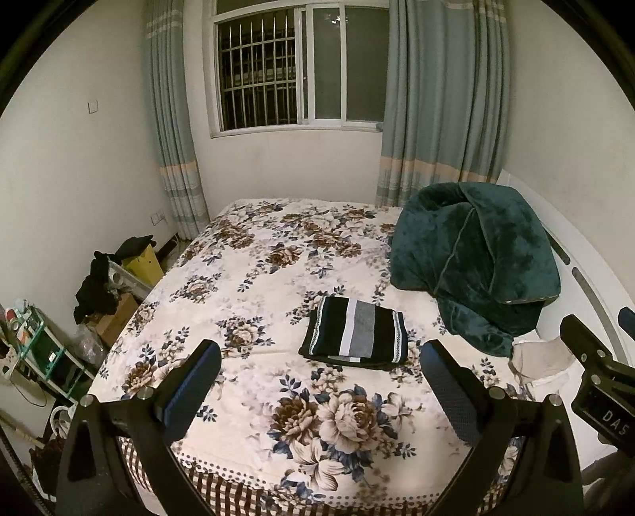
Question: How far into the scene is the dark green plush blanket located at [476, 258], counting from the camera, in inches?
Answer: Around 33.0in.

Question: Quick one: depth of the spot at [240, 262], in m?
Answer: About 1.105m from the camera.

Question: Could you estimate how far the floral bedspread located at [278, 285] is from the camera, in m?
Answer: Roughly 0.987m from the viewpoint.

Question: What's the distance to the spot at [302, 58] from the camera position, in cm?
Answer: It's about 124.7cm away.

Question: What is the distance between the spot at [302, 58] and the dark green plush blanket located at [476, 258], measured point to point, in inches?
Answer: About 66.1in.

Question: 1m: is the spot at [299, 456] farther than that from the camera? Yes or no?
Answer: No

